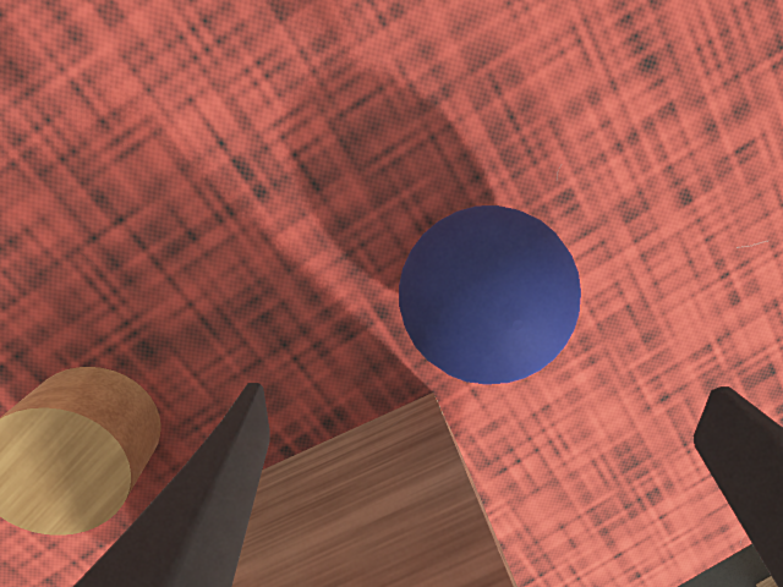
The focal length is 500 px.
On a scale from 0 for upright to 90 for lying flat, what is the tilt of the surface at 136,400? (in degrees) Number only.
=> 0
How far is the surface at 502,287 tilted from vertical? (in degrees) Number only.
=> 67
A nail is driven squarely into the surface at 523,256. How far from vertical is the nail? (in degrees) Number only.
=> 37
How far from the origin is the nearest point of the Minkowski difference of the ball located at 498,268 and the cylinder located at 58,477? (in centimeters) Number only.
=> 9.8
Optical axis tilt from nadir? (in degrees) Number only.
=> 18
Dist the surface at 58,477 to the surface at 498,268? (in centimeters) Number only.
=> 15.3
